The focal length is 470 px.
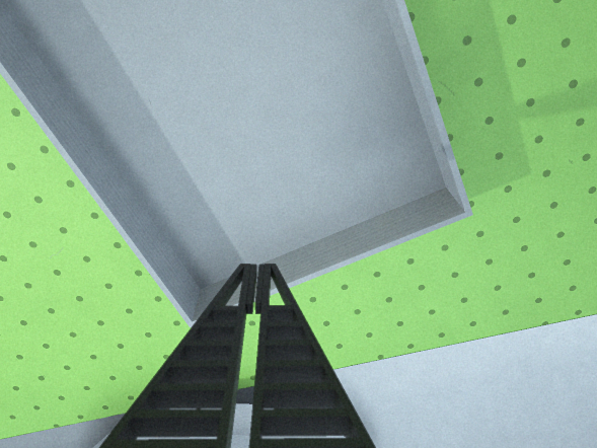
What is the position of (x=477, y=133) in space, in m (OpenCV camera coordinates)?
(0.089, -0.045, 0.232)

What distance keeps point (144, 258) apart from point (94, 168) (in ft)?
0.155

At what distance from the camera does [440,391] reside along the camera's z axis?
31.6cm

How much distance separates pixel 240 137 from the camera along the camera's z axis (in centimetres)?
22.6

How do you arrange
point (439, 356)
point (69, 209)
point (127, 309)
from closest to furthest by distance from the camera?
point (69, 209)
point (127, 309)
point (439, 356)

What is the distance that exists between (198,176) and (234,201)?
0.073 feet

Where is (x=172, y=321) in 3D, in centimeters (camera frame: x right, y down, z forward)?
(-7.6, 5.9, 28.2)

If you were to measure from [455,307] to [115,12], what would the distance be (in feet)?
0.784

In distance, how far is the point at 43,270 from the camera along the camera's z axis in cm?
26.2

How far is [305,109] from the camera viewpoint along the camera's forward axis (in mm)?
221

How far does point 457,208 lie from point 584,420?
0.738ft

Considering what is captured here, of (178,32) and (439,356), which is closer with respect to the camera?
(178,32)

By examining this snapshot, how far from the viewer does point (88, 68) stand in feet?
0.685

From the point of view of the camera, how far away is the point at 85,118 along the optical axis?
0.219 m

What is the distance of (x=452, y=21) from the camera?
0.681ft

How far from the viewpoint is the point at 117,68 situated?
20.9 cm

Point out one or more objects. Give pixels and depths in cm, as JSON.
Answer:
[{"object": "tray", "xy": [232, 118], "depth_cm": 22.2}]

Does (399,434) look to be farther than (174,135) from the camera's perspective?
Yes
